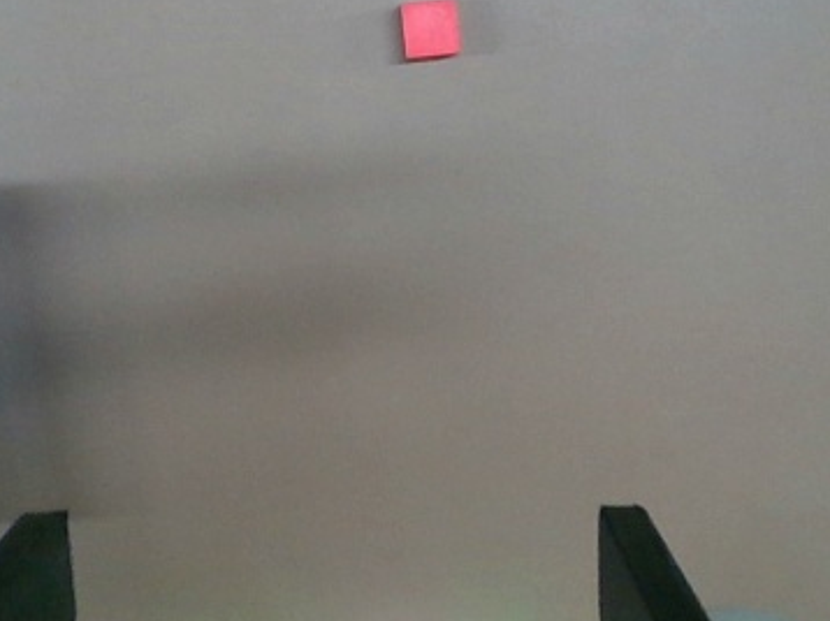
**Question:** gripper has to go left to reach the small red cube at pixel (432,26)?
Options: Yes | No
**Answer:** No

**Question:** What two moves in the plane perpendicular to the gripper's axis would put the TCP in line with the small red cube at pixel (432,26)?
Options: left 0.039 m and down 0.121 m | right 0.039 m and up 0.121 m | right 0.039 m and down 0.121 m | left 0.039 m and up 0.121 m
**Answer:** right 0.039 m and up 0.121 m

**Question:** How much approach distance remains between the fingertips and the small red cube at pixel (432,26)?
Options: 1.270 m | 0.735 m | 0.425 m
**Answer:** 0.425 m

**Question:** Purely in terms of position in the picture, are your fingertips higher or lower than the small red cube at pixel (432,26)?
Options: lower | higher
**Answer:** lower

